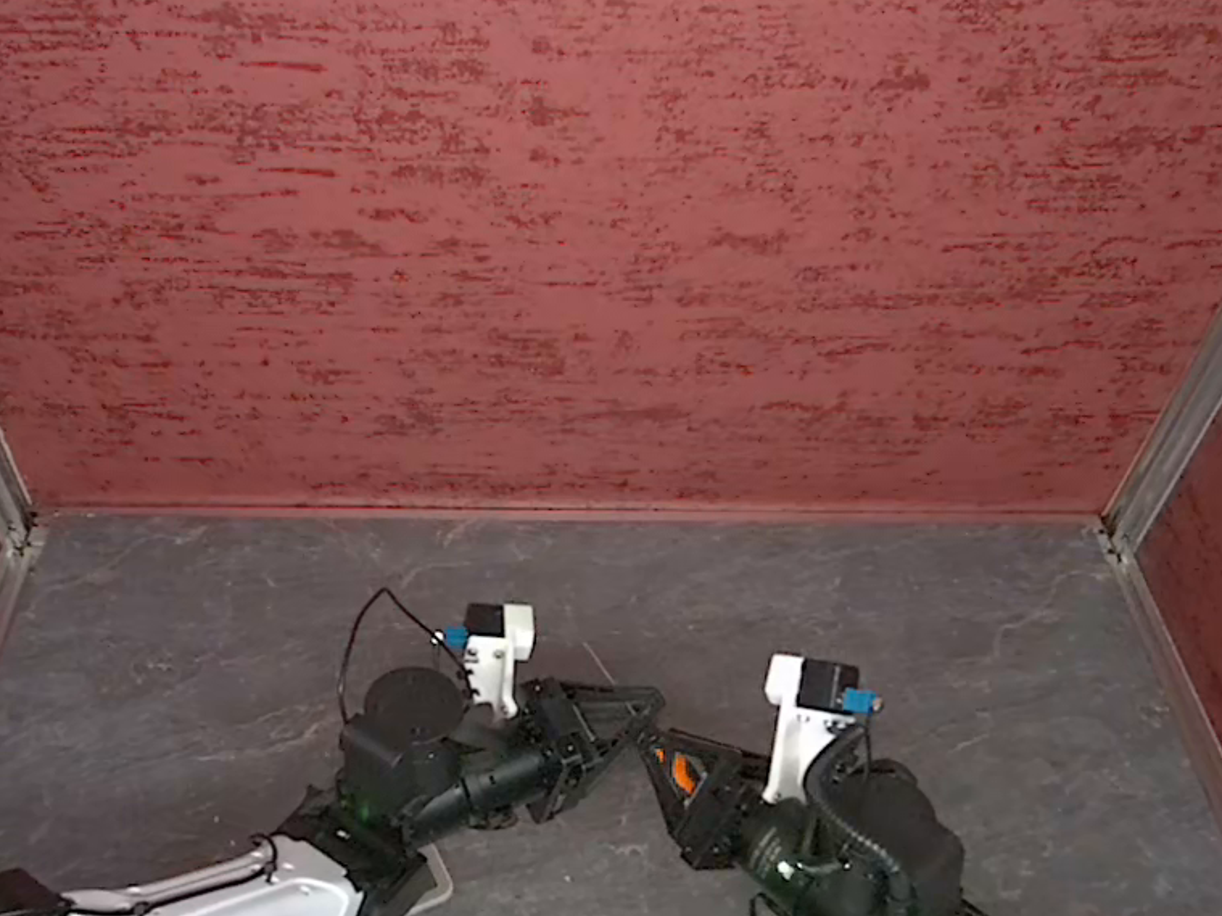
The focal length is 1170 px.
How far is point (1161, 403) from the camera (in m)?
1.164
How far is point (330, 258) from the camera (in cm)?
102.8
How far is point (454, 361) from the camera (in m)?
1.118
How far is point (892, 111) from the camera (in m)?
0.925
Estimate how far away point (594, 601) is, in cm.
117.2
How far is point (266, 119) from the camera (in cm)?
93.4
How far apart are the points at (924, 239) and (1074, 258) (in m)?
0.142
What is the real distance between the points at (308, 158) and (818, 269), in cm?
45.3
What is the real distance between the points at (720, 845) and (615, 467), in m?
0.597
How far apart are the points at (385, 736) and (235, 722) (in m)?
0.464
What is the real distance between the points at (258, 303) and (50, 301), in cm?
19.2
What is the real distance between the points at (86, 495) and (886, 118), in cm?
87.2
